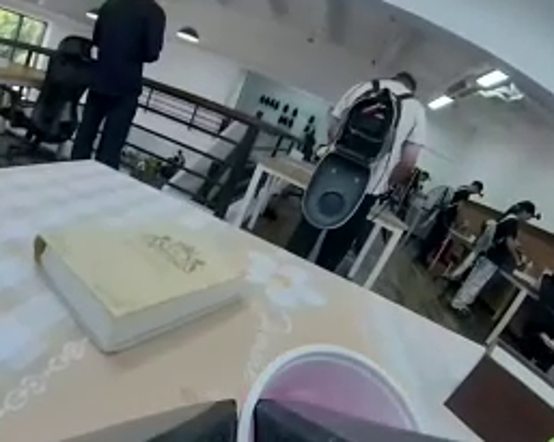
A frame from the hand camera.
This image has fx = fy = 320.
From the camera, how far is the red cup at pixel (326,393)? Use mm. 118mm
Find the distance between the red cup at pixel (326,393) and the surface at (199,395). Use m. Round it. 0.19m
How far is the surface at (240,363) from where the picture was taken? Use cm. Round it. 33cm
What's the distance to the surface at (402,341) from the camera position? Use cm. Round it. 54cm
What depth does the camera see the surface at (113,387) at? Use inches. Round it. 9in
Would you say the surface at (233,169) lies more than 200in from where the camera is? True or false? false
